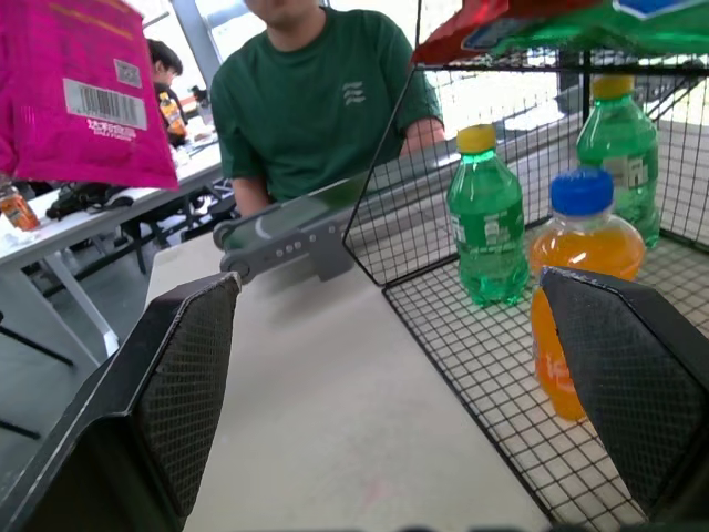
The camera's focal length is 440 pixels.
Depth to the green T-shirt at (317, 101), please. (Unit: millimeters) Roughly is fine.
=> 835
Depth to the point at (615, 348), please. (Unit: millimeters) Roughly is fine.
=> 74
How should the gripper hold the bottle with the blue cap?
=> Grip it gently around the middle and keep it upright so the plastic isn't crushed.
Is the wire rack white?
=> No, it's black.
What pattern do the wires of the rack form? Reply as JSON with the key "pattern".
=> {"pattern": "grid"}
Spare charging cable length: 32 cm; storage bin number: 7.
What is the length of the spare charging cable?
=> 32 cm
